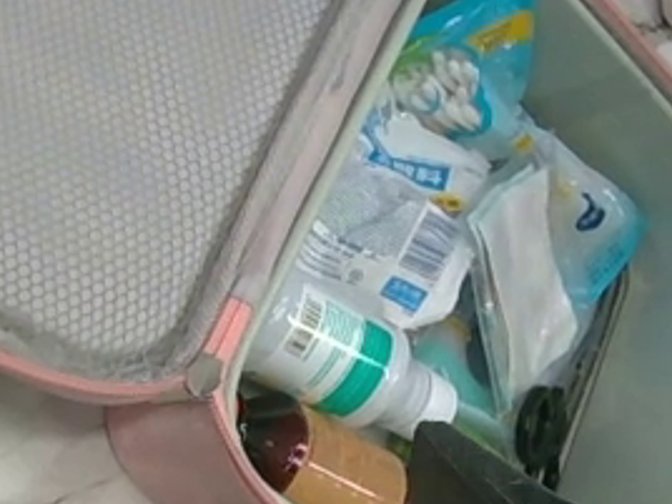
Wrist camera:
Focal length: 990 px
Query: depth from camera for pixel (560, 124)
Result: 46.9cm.
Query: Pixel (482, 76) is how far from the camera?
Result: 42.3cm.
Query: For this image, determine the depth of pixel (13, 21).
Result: 29.8cm.
